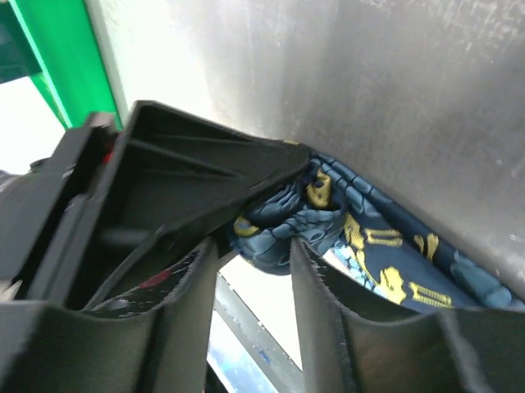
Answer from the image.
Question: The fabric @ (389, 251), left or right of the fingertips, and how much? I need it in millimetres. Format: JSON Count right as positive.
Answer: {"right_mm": 57}

